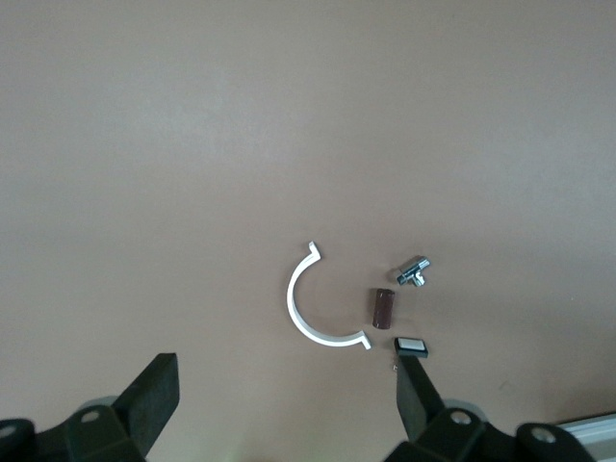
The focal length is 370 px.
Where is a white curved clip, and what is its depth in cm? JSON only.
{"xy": [295, 317], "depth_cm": 61.4}
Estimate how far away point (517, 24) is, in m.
0.55
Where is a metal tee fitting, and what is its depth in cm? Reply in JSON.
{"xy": [416, 273], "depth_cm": 59.5}
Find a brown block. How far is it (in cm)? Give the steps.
Pixel: (382, 308)
Endpoints: (380, 328), (385, 289)
Apparent span = sqrt((385 - 380)**2 + (328 - 289)**2) = 39 px
True span ~ 6.5 cm
Distance = focal length * true span / apparent span = 370 * 6.5 / 39 = 61.7 cm
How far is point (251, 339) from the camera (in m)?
0.65
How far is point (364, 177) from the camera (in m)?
0.59
